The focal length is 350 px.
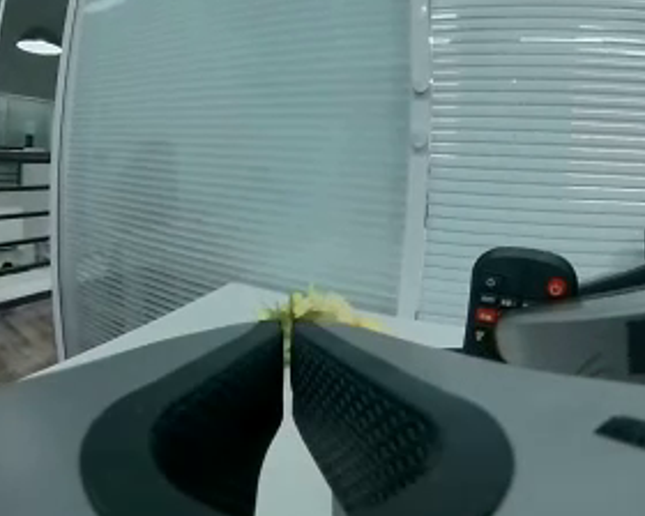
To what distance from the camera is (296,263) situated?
728mm

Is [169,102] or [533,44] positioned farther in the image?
[169,102]

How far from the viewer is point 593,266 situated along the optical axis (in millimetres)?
562

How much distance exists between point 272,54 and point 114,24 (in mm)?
562

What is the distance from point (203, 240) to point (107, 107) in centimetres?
49.5

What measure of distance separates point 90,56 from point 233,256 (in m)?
0.760

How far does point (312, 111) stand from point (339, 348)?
607 mm

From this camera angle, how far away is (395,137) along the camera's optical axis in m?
0.594

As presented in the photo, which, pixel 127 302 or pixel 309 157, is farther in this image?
pixel 127 302

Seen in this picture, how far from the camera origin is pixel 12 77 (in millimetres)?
1265

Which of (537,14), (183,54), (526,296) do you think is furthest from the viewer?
(183,54)

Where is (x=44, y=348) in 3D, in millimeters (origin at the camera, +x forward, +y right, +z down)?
(1566, -1406, 574)

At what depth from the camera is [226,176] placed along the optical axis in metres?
0.726

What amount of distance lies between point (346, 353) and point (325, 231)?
59.1 centimetres

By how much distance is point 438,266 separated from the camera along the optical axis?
64.4cm

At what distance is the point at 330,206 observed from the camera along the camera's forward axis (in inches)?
26.36

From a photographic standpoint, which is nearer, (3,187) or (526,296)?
(526,296)

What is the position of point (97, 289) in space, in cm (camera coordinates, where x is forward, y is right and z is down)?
(98.8, -68.6, 13.3)

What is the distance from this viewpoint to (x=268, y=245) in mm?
737

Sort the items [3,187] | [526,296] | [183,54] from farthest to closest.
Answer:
[3,187] → [183,54] → [526,296]

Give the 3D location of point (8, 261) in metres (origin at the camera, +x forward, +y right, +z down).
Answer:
(1.608, -1.785, 0.150)

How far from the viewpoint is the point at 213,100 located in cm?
68.8

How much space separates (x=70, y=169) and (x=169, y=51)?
54.2cm
